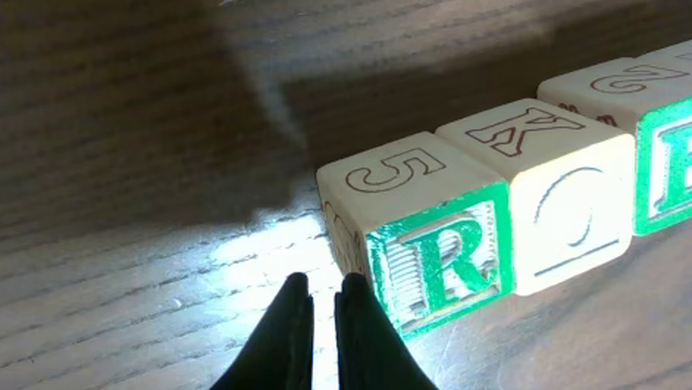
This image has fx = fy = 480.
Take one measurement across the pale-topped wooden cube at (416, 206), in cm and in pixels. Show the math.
Physical span ≈ 3.9 cm
Opposite edges: (394, 141), (454, 317)
Apparent span = sqrt((454 - 394)^2 + (317 - 141)^2) = 186 px
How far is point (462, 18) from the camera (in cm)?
11.0
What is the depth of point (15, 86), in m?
0.087
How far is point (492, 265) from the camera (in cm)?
9.2
